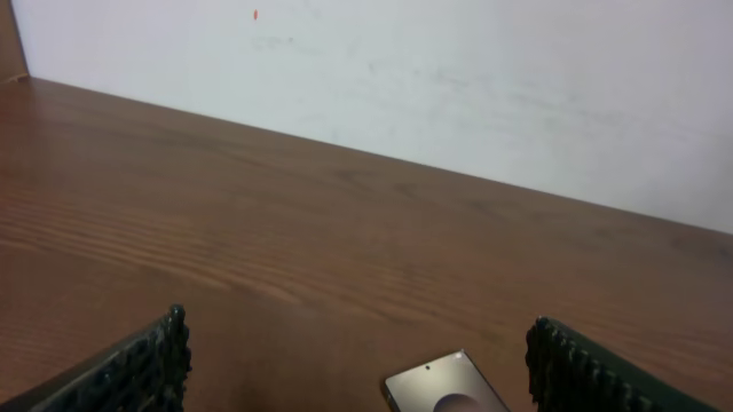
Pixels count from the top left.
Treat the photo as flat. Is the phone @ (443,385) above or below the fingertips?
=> In the photo, the phone @ (443,385) is below the fingertips.
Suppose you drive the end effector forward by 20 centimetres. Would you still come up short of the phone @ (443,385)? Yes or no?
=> No
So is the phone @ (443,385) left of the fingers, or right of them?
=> Should be right.
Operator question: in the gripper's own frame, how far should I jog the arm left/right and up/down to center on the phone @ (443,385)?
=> Shift 5.4 centimetres right and 16.2 centimetres down.
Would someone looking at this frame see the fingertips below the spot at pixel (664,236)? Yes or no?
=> Yes.
